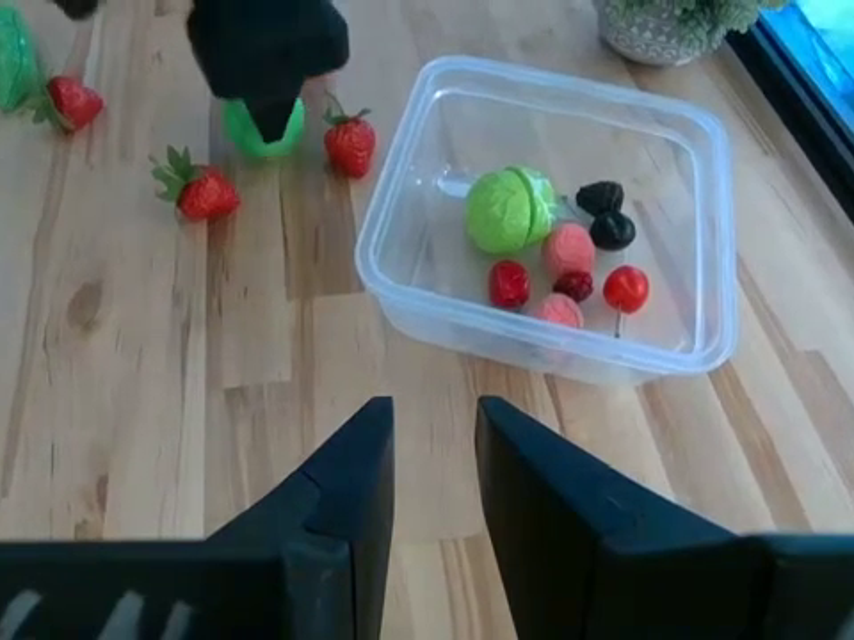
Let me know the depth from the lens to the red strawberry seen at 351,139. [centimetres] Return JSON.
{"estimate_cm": 35.1}
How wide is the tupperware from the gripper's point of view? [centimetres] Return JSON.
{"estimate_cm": 17.2}
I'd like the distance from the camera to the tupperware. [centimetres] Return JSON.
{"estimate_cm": 35.0}
